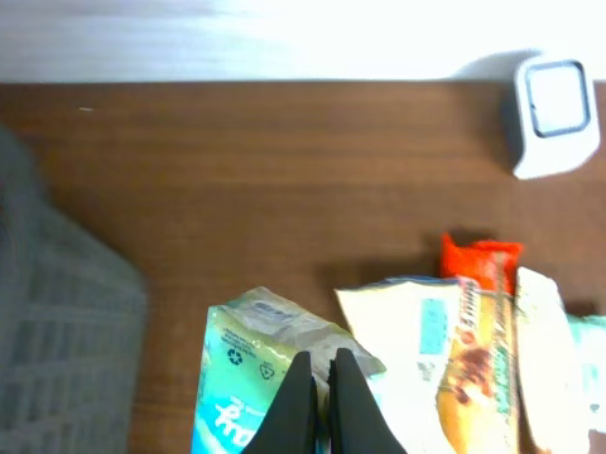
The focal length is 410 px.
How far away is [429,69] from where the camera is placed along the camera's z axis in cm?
54.3

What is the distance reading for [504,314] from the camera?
1.438 ft

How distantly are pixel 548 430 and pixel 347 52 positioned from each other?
1.607 feet

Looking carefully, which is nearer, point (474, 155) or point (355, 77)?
point (474, 155)

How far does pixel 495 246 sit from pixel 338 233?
18.6 centimetres

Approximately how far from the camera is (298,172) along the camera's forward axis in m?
0.536

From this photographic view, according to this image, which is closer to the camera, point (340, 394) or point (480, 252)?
point (340, 394)

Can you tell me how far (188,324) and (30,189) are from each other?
0.296 meters

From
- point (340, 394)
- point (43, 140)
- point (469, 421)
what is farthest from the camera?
point (43, 140)

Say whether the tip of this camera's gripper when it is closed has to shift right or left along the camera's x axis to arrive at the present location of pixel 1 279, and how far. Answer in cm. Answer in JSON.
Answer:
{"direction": "left", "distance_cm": 15.8}

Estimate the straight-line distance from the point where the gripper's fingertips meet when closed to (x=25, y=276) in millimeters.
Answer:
197

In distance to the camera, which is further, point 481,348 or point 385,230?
point 385,230

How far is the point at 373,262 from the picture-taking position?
0.500 m

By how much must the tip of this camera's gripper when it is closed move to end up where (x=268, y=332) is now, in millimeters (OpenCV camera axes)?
(-14, -5, 19)

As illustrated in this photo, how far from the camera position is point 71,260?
311 mm

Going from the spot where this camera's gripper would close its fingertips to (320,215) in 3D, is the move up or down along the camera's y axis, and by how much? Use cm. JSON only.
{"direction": "up", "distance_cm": 4.9}

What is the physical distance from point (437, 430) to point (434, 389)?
41 millimetres

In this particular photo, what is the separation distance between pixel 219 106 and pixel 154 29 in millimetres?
119

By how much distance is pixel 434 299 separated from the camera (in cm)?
44.0

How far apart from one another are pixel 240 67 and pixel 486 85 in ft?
1.116

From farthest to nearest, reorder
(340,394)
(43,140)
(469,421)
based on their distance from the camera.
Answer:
(43,140)
(469,421)
(340,394)

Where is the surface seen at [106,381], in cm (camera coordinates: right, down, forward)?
(-17.8, 14.1, 38.2)

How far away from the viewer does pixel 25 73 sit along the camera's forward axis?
576 millimetres

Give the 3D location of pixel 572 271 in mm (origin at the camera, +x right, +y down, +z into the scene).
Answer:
(332, 55, 483)

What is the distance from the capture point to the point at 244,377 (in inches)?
4.22

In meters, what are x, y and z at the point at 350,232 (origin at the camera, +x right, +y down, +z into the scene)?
(0.060, 0.007, 0.512)

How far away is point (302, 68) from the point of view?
1.811 ft
